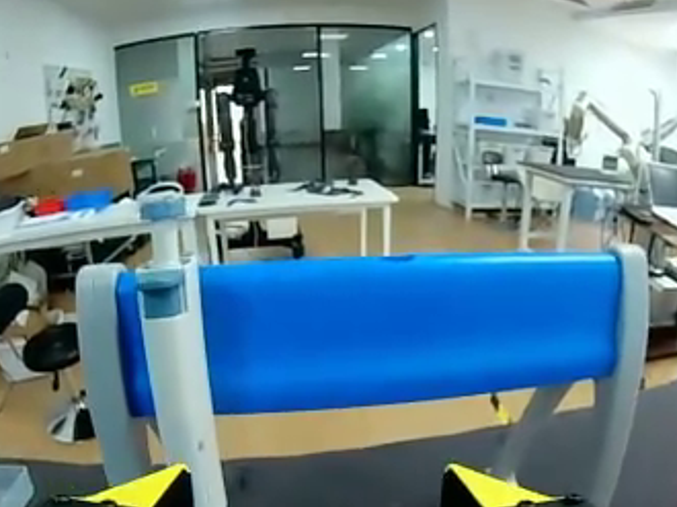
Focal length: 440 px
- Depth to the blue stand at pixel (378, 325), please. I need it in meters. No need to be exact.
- approximately 0.19 m
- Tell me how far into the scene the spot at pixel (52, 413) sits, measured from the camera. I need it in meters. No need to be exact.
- approximately 1.51 m
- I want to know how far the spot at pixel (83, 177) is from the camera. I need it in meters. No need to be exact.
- approximately 2.57 m
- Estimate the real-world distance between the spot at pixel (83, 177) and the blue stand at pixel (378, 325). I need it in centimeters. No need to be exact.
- approximately 300 cm
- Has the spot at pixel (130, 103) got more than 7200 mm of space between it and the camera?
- no
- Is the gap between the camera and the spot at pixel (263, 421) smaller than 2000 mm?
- yes
